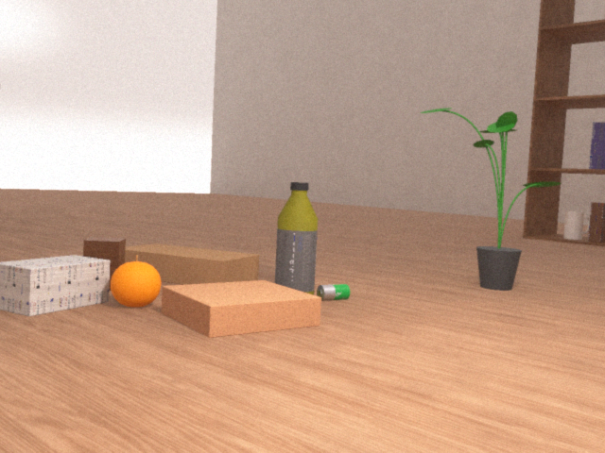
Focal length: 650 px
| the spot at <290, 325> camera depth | 859 mm |
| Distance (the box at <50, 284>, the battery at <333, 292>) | 432 mm |
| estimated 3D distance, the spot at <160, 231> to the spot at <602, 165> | 1704 mm |
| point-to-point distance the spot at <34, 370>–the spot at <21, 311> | 258 mm |
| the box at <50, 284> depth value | 884 mm |
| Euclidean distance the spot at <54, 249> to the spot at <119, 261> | 562 mm |
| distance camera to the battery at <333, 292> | 1066 mm |
